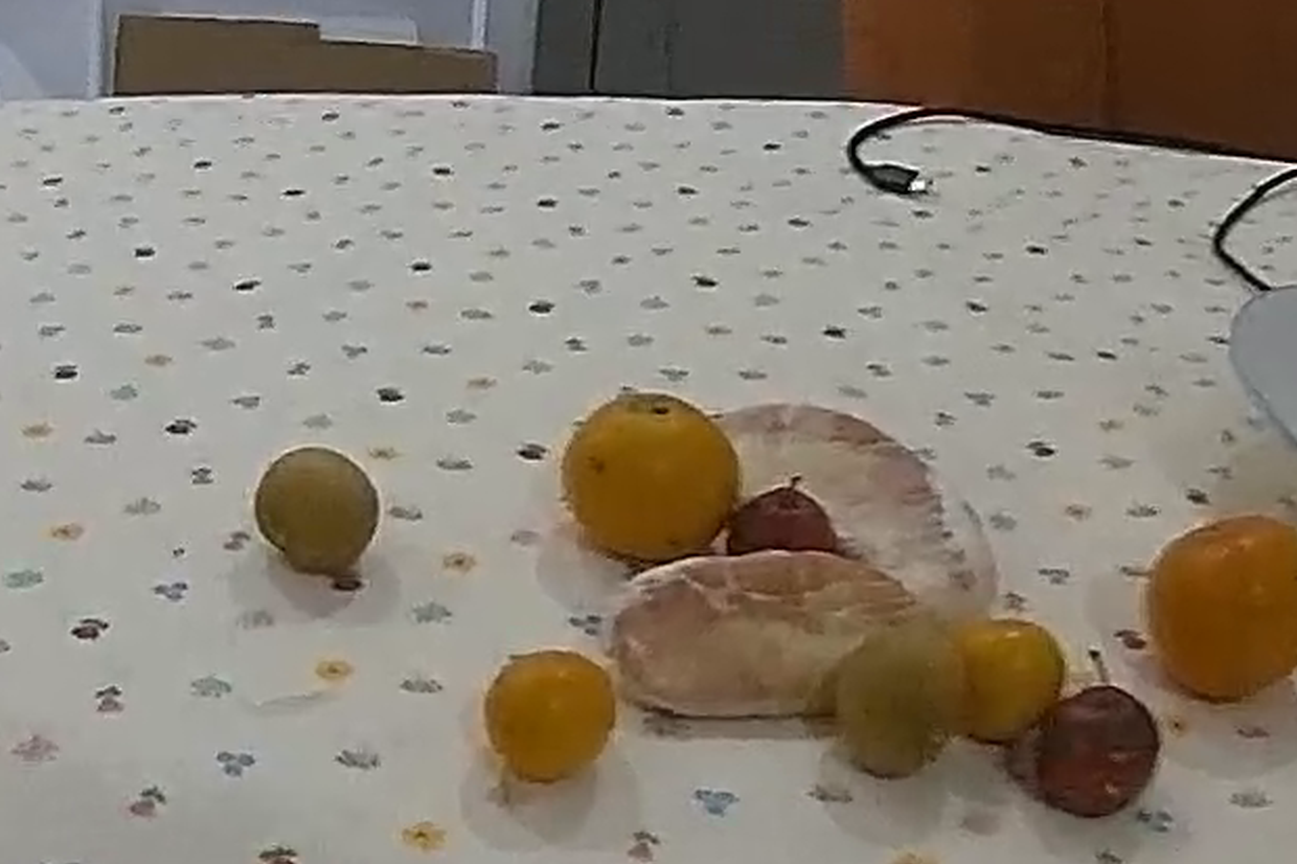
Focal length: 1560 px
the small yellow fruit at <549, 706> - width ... 2.4 centimeters
